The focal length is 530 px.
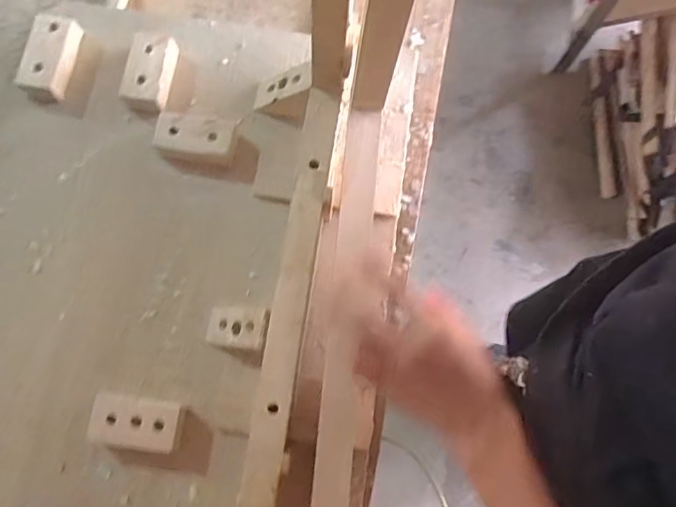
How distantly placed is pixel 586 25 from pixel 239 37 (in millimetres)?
1179

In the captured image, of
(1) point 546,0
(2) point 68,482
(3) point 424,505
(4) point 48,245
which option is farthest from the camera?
(1) point 546,0

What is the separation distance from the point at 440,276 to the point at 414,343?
1.022 meters

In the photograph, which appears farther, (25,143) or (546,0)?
(546,0)

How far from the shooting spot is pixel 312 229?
1.553 feet

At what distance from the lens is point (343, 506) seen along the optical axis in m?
0.447

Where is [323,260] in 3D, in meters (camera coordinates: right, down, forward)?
(-0.015, 0.007, 0.529)

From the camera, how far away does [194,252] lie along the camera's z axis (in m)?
0.532

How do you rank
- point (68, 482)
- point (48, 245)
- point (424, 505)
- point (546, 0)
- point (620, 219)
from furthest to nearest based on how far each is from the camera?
1. point (546, 0)
2. point (620, 219)
3. point (424, 505)
4. point (48, 245)
5. point (68, 482)

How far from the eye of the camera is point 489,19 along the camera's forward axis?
1630mm

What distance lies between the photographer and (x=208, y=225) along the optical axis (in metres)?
0.540

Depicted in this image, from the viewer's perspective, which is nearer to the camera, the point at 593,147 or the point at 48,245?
the point at 48,245

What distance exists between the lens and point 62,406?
1.624 ft

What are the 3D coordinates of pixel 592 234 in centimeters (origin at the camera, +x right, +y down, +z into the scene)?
(66.8, -5.0, 139.8)

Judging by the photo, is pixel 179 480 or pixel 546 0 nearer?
pixel 179 480

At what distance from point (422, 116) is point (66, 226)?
15.54 inches

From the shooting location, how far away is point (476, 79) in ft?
5.067

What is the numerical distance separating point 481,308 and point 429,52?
86.7 centimetres

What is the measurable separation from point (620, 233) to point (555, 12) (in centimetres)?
71.5

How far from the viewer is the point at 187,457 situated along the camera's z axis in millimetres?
482

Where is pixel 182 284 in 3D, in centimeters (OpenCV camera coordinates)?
(-15.2, 3.0, 52.3)

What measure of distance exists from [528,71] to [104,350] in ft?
4.729

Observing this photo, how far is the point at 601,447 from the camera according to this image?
356 millimetres
